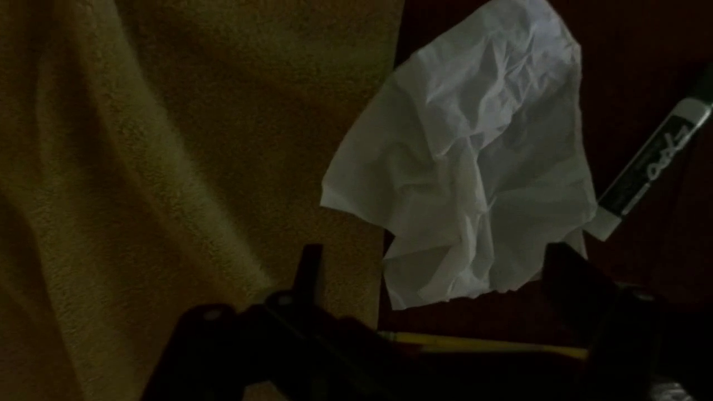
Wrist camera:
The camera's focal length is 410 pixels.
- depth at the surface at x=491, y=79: 244 mm
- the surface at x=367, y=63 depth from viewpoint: 245 mm
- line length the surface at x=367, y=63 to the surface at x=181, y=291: 206 mm
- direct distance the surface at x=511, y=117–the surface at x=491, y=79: 27 mm
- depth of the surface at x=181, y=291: 297 mm
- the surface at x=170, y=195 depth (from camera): 265 mm
